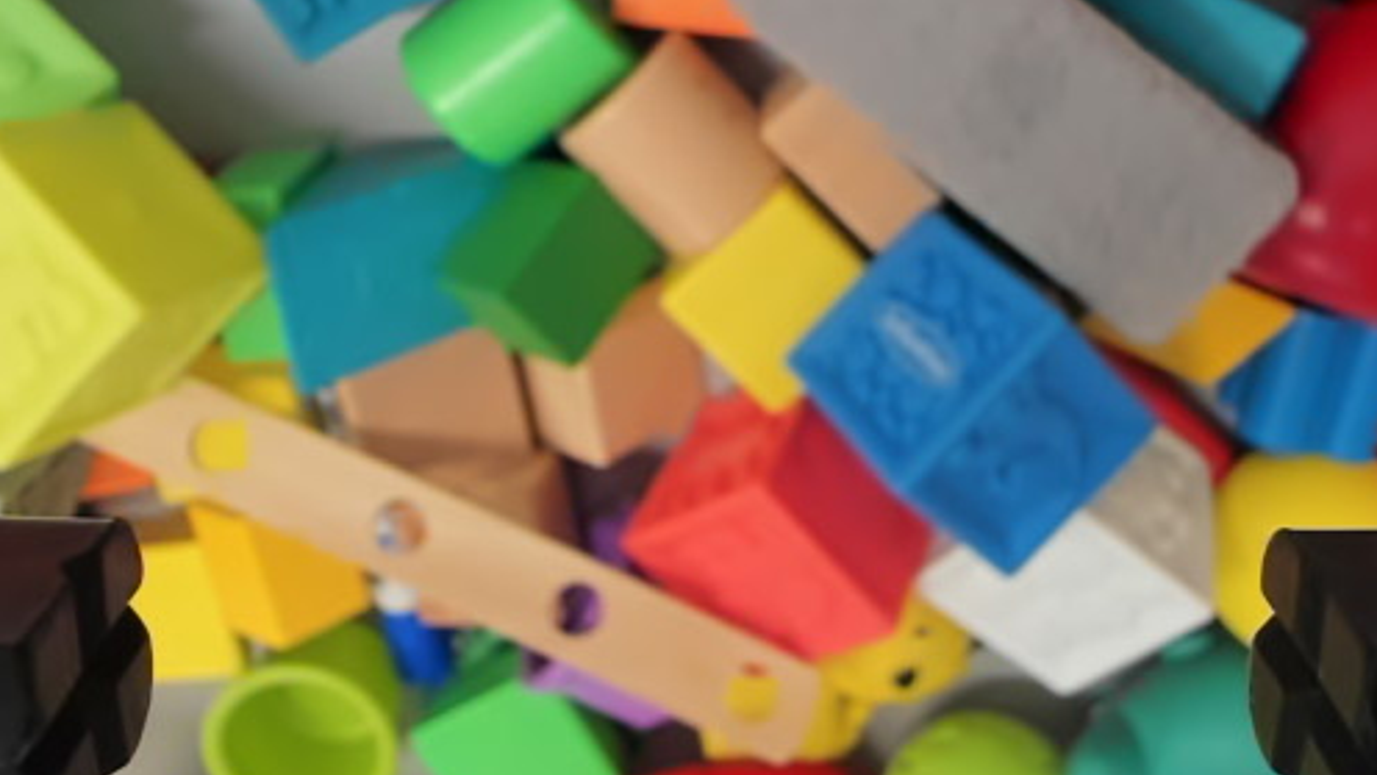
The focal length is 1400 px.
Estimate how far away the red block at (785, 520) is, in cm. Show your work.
Physical size ≈ 7.4 cm
Endpoints: (667, 461), (913, 584)
Size in pixels = √((913 − 667)² + (584 − 461)²) = 275 px
Distance = focal length × physical size ÷ size in pixels = 1400 × 7.4 ÷ 275 = 37.7 cm
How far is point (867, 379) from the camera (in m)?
0.327
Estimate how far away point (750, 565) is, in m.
0.354
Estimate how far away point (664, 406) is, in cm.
39.6
